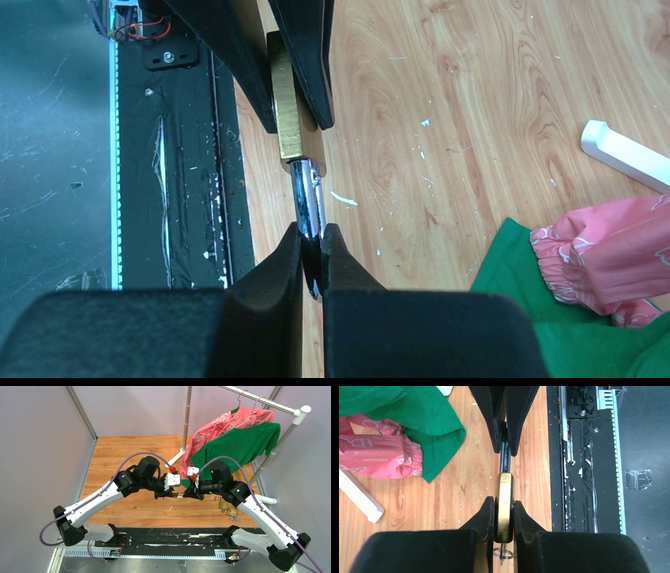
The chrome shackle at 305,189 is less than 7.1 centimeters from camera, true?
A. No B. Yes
A. No
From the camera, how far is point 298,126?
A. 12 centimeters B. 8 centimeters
A. 12 centimeters
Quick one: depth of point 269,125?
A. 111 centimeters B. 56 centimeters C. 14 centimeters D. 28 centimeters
C. 14 centimeters
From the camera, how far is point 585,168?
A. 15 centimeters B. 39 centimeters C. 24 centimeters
B. 39 centimeters
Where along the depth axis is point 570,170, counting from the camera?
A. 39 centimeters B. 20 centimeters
A. 39 centimeters
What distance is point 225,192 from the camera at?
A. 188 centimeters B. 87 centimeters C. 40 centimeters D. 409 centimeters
C. 40 centimeters
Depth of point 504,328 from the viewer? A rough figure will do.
3 centimeters
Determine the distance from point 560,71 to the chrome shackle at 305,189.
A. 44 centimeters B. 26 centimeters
A. 44 centimeters
